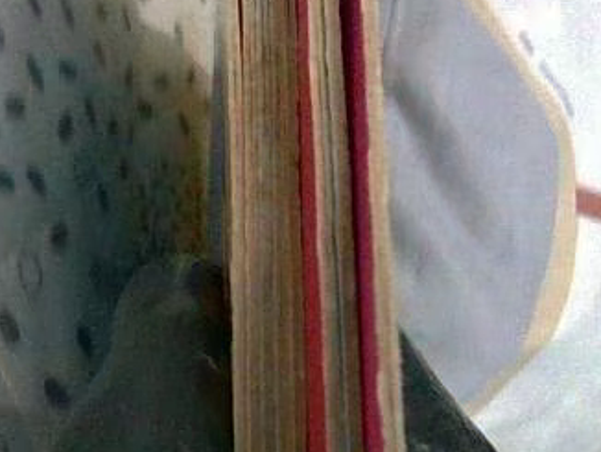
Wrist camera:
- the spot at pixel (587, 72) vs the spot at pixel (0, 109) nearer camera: the spot at pixel (0, 109)
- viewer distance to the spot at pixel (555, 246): 10 in
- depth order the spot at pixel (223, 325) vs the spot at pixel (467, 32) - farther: the spot at pixel (467, 32)
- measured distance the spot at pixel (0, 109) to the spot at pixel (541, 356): 7 in
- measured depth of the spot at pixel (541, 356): 9 in
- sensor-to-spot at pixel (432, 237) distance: 10 in
